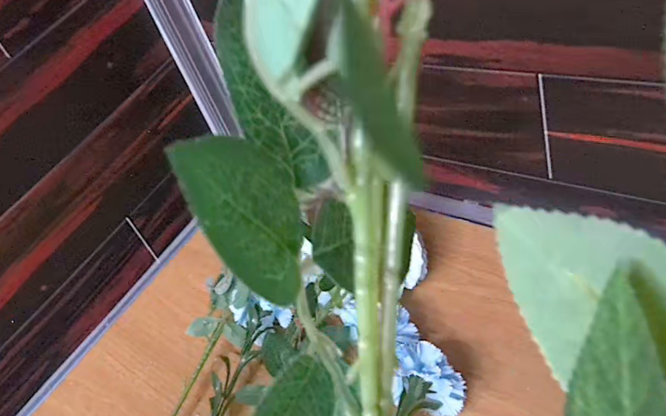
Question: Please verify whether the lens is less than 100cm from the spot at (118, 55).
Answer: Yes.

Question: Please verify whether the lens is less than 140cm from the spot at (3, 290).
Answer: Yes.

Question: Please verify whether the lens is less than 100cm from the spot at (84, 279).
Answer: Yes.

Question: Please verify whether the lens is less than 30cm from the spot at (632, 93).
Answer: No.

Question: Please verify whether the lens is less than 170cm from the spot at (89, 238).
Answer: Yes.

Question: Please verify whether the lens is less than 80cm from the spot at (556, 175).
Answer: Yes.

